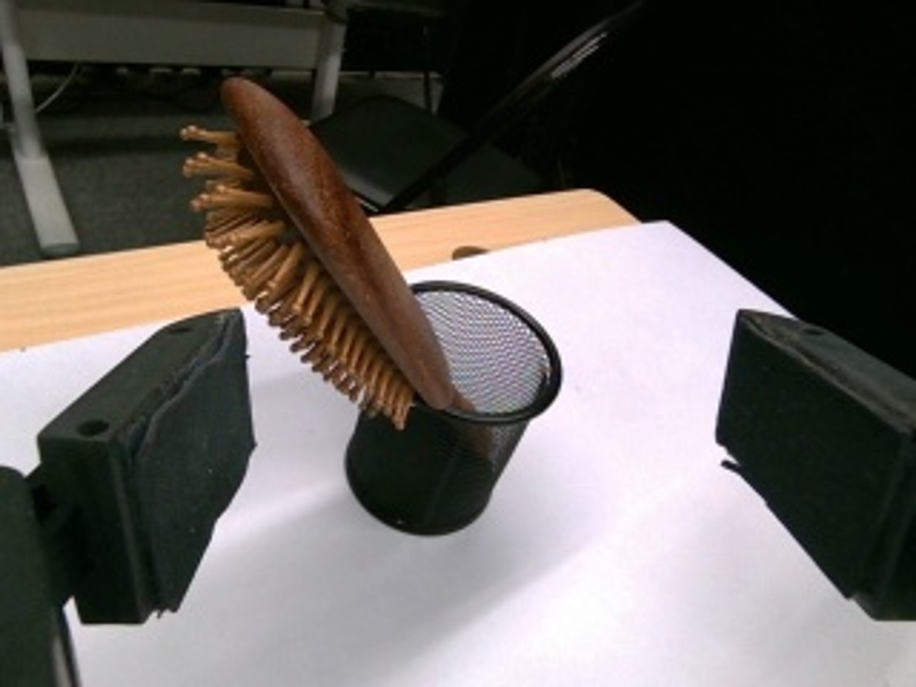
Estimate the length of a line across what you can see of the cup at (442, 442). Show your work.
True span ≈ 12.7 cm
Edges: (405, 530), (503, 298)
Span in pixels = √((503 - 405)² + (530 - 298)²) = 252 px
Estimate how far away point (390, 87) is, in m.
2.27
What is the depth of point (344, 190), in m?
0.16
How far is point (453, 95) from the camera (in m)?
1.52
